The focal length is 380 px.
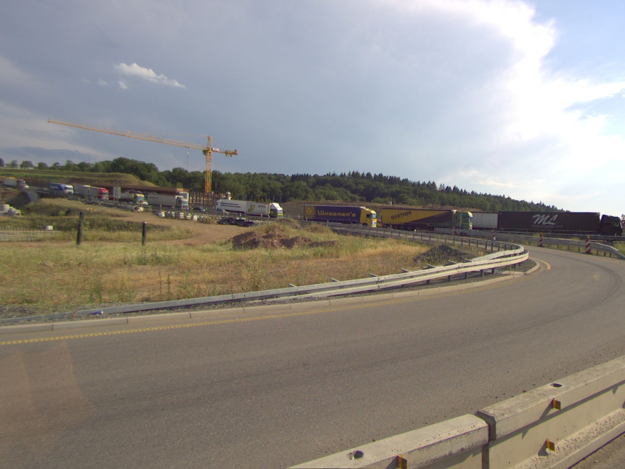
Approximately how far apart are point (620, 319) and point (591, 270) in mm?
11777

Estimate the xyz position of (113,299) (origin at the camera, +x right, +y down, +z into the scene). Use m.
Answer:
(-4.19, 1.31, 8.33)

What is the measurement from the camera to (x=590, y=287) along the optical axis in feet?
37.6

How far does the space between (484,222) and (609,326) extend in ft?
235

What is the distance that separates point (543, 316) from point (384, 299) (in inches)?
130

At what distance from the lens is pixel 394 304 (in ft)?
27.3

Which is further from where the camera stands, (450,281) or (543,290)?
(450,281)

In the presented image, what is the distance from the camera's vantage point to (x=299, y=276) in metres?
13.5

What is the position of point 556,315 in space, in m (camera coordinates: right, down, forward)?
(4.83, 1.54, 7.39)

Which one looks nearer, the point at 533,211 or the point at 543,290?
the point at 543,290

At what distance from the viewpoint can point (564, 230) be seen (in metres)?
54.1

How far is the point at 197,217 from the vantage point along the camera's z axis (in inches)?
3138

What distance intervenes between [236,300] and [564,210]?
206ft

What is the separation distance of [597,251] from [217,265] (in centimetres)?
2964

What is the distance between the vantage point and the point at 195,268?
15.2 meters

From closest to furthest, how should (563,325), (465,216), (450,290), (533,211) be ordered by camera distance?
(563,325) → (450,290) → (533,211) → (465,216)

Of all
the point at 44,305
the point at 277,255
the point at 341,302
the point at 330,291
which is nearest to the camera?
the point at 44,305

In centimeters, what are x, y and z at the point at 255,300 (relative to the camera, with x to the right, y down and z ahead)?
(-116, 130, 790)

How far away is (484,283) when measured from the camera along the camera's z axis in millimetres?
11965

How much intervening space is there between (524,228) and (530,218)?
162 inches

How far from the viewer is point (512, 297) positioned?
9.53 metres

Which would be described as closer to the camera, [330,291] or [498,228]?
[330,291]

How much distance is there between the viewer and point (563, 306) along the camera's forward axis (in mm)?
8240
